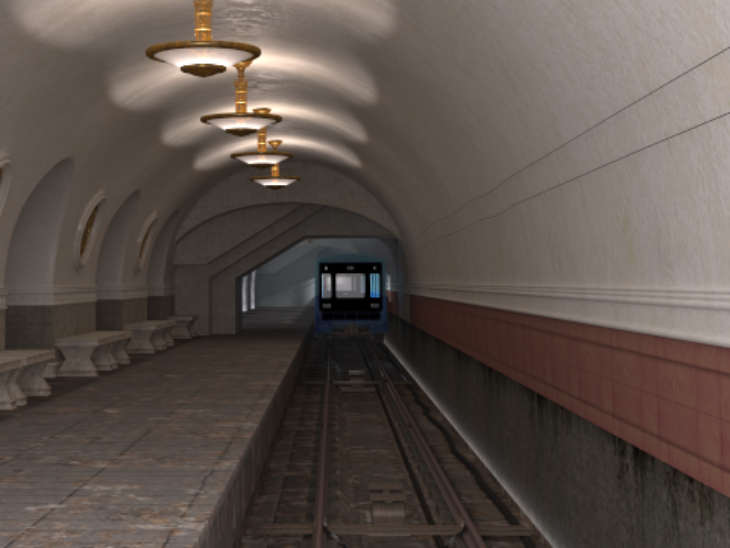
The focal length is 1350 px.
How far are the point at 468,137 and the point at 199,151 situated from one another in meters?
11.6

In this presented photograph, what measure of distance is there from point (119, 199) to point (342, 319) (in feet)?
65.3

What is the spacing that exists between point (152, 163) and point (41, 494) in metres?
14.2

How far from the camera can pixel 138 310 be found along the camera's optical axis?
26.2 meters

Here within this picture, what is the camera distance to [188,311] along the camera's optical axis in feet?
106

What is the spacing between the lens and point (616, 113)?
24.3 feet

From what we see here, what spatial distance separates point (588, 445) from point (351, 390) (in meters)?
19.7

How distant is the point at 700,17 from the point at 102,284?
64.1ft

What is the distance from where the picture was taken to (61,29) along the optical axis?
476 inches

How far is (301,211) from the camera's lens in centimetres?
3240

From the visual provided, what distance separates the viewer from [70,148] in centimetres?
1634

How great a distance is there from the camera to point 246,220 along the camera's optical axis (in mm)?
31619

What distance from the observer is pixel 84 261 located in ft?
65.4

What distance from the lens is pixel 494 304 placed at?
15.0m

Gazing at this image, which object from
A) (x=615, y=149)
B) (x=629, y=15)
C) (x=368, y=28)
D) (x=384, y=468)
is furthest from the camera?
(x=384, y=468)

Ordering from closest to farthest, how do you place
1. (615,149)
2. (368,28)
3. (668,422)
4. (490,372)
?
(668,422), (615,149), (368,28), (490,372)

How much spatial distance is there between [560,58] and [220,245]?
23869 mm

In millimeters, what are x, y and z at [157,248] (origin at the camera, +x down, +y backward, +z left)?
(-573, -29993, 4665)

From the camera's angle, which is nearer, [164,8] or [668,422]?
[668,422]

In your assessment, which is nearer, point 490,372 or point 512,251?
point 512,251

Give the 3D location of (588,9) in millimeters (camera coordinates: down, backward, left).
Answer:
(-1378, -7067, -1159)

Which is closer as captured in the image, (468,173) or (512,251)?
(512,251)

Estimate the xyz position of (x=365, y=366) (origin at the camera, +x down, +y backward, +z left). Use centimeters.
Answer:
(261, -3869, 2)
